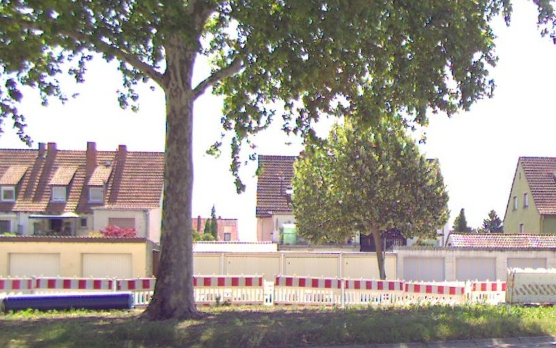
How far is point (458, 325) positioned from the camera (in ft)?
39.5

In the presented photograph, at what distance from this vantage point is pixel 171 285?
14594 mm

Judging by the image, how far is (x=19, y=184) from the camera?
57.3m

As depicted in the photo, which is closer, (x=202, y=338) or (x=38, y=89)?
(x=202, y=338)

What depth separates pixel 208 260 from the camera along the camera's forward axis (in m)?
34.4

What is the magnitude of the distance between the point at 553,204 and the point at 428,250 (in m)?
25.0

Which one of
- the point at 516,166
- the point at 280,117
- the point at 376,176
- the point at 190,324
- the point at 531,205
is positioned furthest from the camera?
the point at 516,166

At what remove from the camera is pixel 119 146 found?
60079 millimetres

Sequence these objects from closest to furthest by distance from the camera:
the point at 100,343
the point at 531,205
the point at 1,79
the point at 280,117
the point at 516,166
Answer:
the point at 100,343
the point at 1,79
the point at 280,117
the point at 531,205
the point at 516,166

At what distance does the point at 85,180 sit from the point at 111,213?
563 cm

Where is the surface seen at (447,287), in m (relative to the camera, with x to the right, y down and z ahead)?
(5.54, 3.52, 21.10)

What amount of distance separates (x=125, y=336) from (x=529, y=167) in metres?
54.6

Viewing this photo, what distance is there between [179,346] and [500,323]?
20.2ft

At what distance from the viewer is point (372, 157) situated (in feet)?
83.3

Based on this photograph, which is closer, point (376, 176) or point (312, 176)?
point (376, 176)

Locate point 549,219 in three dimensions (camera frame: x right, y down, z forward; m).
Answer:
(23.37, 3.61, 54.98)

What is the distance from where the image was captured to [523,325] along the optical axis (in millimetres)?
12441

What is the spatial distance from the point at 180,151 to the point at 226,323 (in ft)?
15.3

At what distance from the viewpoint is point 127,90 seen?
56.8 ft

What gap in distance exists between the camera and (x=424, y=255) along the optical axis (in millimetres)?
36228

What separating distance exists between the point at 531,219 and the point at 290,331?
49.7 m

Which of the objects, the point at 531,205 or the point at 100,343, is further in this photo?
the point at 531,205

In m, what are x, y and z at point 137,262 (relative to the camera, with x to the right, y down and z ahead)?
(-6.60, 4.09, 32.75)
